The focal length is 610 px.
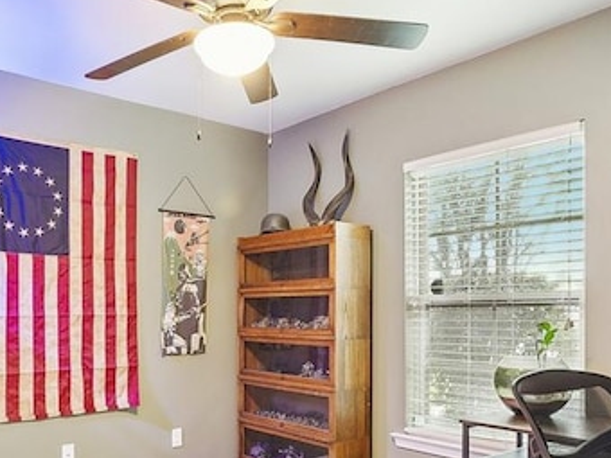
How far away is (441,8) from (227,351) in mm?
2524

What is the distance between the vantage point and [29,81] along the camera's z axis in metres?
3.35

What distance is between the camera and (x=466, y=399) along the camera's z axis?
338cm

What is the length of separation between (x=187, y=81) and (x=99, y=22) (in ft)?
2.76

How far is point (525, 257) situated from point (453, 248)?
41 centimetres

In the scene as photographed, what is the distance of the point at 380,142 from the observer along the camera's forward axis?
153 inches

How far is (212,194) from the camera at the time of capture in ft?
13.8

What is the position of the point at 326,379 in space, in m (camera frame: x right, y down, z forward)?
(0.11, 0.90, 3.62)

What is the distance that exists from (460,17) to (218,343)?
248cm

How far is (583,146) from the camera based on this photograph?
9.94 feet

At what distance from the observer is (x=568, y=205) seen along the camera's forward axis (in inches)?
121

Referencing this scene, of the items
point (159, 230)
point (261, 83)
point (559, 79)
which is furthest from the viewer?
point (159, 230)

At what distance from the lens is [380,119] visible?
389cm

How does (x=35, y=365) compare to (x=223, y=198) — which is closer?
(x=35, y=365)

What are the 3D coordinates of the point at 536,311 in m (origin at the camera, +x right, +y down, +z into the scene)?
(1.11, 0.42, 3.17)

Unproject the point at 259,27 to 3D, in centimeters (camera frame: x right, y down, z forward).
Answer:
(-16, -67, 208)

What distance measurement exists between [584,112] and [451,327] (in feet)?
4.12

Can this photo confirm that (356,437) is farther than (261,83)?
Yes

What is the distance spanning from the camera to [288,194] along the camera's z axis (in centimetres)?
443

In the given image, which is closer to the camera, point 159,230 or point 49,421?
point 49,421

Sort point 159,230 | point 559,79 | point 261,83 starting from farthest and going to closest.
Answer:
1. point 159,230
2. point 559,79
3. point 261,83

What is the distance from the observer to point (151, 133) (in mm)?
3915

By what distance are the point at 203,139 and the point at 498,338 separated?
7.41ft
